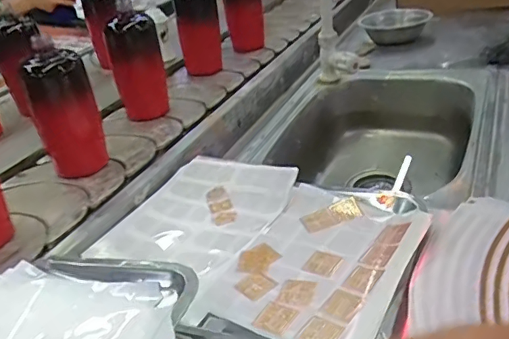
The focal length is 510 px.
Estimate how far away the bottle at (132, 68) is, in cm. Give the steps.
Edges: (122, 0), (150, 120)
Physical span ≈ 20.7 cm
Span in the image = √((150 - 122)² + (120 - 0)²) = 123 px
Depth = focal length · physical span / span in the image = 510 · 20.7 / 123 = 85.8 cm
